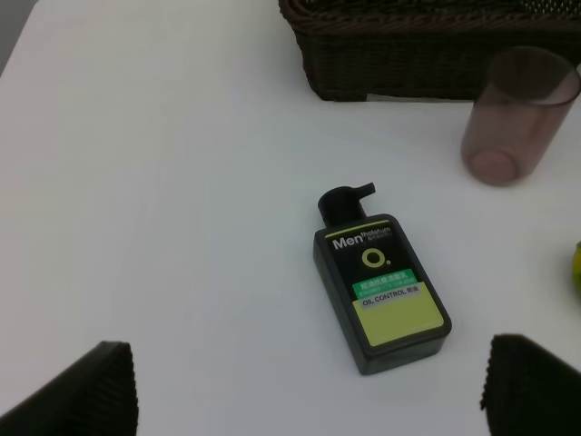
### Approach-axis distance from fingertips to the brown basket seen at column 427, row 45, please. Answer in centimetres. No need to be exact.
Approximately 39 cm.

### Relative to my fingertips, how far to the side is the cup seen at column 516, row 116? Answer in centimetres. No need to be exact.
16 cm to the right.

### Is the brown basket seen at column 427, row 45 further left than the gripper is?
No.

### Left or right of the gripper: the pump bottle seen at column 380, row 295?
Right.

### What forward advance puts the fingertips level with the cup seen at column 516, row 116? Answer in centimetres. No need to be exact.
Approximately 30 cm.

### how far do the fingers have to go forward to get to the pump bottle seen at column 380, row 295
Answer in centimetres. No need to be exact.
Approximately 22 cm.

